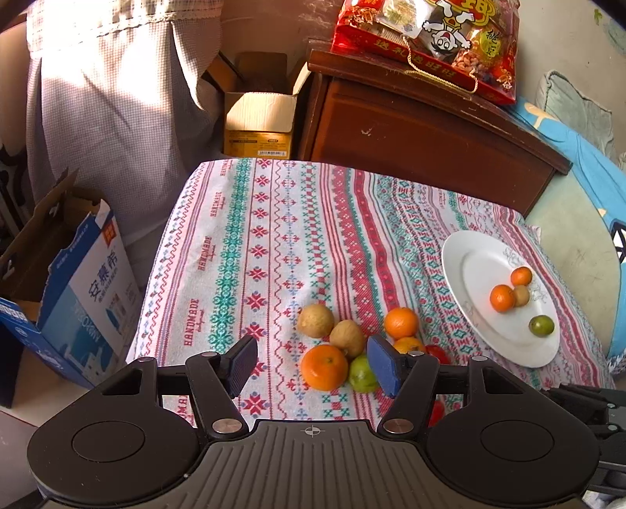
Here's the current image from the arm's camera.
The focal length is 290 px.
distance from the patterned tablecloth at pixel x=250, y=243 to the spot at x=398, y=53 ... 18.8 inches
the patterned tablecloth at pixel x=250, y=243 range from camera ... 11.0 inches
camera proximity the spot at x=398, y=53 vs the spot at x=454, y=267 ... The spot at x=454, y=267
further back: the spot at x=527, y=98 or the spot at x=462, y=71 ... The spot at x=527, y=98
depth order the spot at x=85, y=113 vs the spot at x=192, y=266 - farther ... The spot at x=85, y=113
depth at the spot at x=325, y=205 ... 13.5 inches
